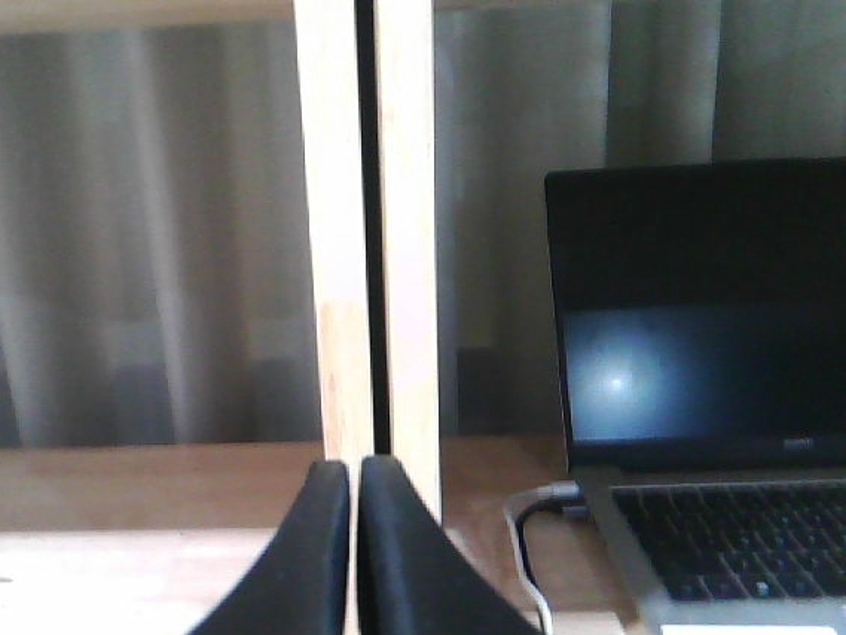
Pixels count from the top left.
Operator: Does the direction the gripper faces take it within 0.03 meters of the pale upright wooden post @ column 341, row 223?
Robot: Yes
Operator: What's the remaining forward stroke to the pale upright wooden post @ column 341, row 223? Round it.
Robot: 15 centimeters
